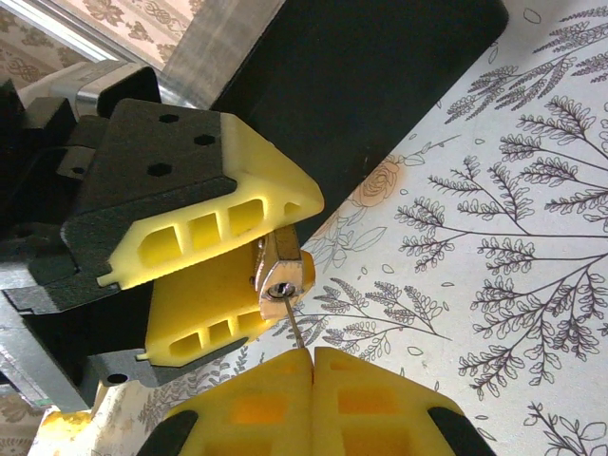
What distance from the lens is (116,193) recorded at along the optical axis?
3.21 inches

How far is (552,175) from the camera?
0.124m

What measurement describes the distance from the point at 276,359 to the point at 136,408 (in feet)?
0.906

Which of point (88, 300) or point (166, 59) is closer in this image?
point (88, 300)

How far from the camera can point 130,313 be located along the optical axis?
11.7 centimetres

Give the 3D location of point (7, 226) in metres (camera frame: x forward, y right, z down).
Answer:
(0.079, -0.065, 0.000)

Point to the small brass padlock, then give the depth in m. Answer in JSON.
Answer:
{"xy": [283, 273], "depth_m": 0.107}

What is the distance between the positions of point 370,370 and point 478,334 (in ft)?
0.208

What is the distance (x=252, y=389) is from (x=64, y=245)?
0.163 ft

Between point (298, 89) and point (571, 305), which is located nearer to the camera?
point (571, 305)

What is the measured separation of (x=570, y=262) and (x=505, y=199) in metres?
0.031

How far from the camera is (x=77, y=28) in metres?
0.660

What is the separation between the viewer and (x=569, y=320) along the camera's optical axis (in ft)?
0.344

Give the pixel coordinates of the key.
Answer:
[296, 330]

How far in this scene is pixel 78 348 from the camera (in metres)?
0.107

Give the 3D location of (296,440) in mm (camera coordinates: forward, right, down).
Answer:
(57, -2, 33)

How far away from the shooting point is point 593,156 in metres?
0.117

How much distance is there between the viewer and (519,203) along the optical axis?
128mm

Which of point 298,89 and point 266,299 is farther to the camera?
point 298,89
